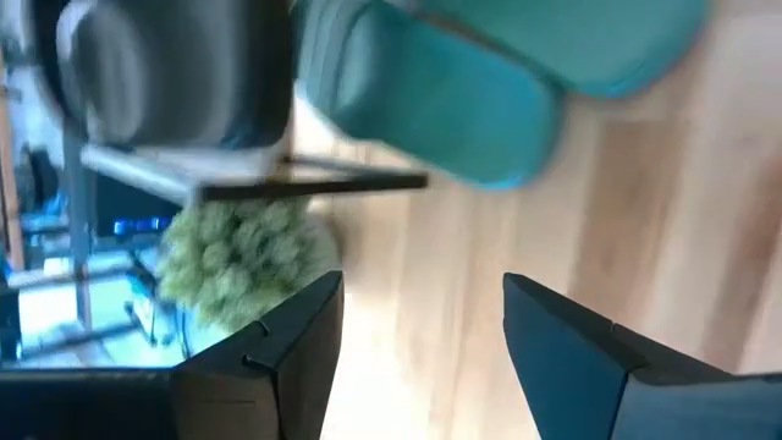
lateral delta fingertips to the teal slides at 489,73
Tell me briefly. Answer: Probably 5.2 centimetres to the right.
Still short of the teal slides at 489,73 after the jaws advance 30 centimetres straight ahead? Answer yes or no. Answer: No
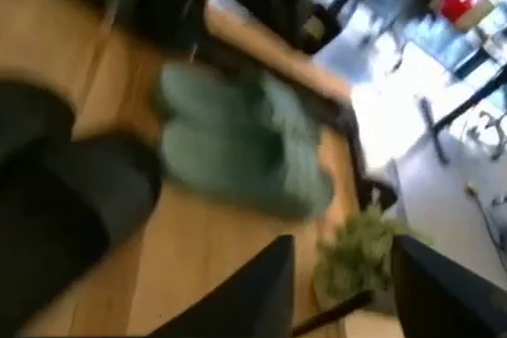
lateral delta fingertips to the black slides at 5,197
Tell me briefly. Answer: Probably 24.7 centimetres to the left.
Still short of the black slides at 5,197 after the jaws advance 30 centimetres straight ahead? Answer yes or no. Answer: No
